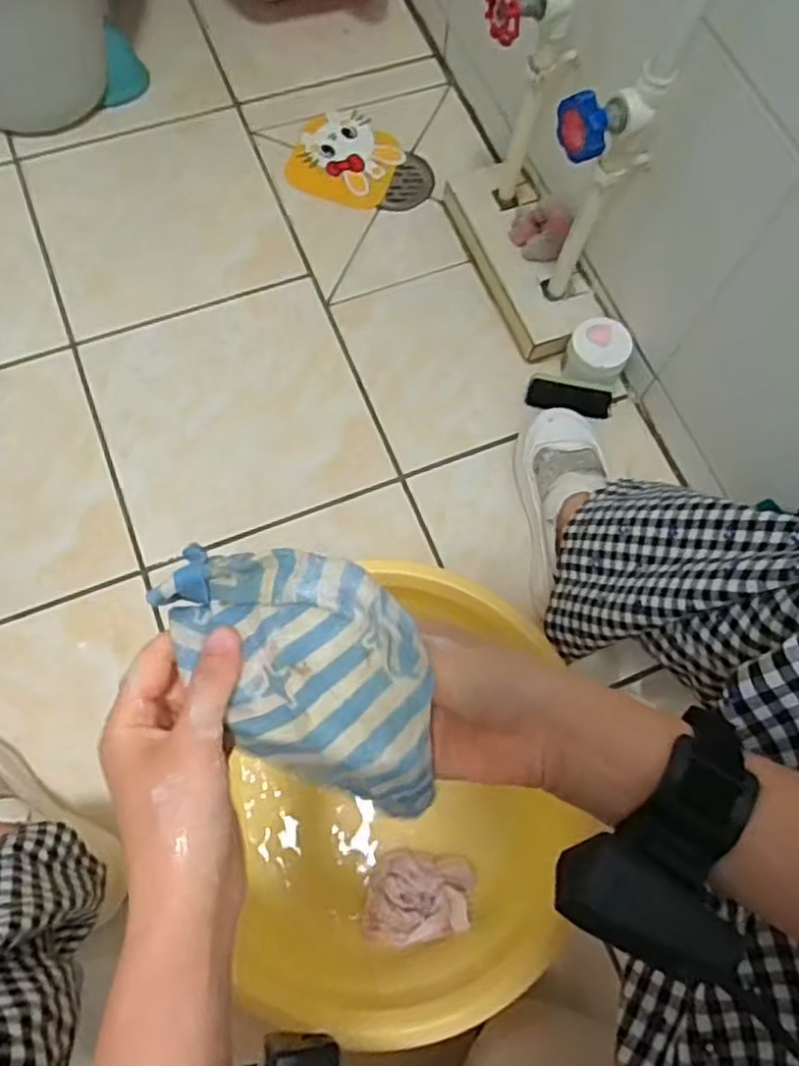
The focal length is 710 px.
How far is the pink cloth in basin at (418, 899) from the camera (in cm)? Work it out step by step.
Edge pixels: (364, 900), (470, 900)
Physical size ≈ 9.9 cm
Apparent size = 470 - 364 = 106 px
Depth = focal length · physical size / apparent size = 710 · 9.9 / 106 = 66.3 cm
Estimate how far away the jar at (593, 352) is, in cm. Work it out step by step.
Edge pixels: (608, 318), (589, 385)
Physical size ≈ 8.4 cm
Apparent size = √((608 - 589)² + (385 - 318)²) = 70 px
Depth = focal length · physical size / apparent size = 710 · 8.4 / 70 = 85.2 cm
